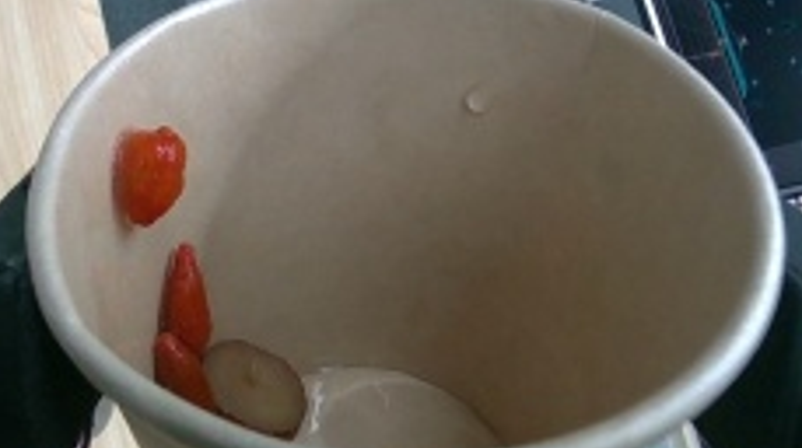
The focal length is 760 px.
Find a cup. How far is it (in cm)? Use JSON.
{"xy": [474, 215], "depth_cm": 12.5}
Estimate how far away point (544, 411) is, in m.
0.117
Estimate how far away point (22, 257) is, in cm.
7.3
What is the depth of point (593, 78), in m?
0.095
